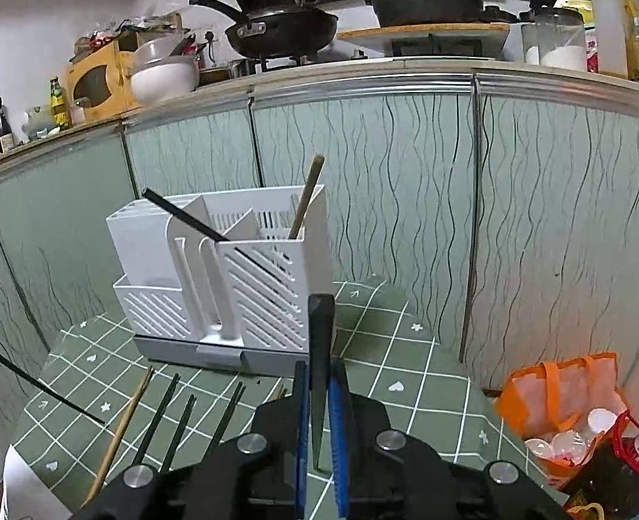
Camera distance of the spot at pixel <508, 449>? Tell me briefly.
=> 27.2cm from the camera.
Of the spot at pixel <93, 382> and the spot at pixel <88, 205>, is the latter farther from the camera? Reply YES or NO.
=> YES
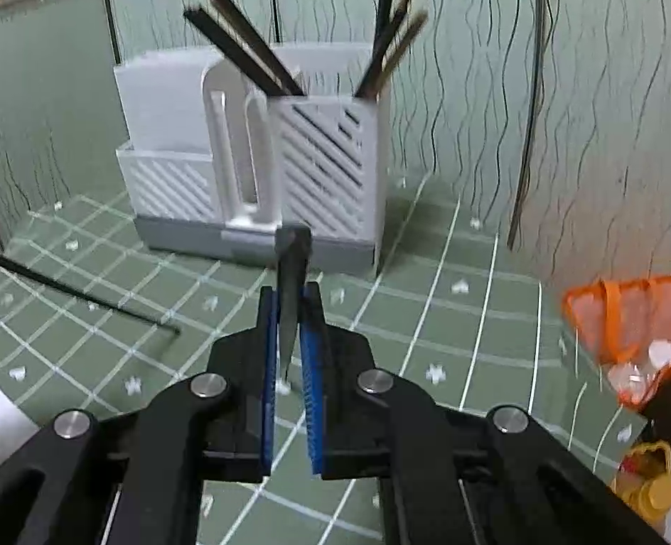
Camera distance of the spot at pixel <433, 201>? Tell me briefly.
=> 48.3cm from the camera.
Of the spot at pixel <121, 327> and the spot at pixel <537, 387>, is the latter farther from the camera? Reply YES or NO.
=> NO
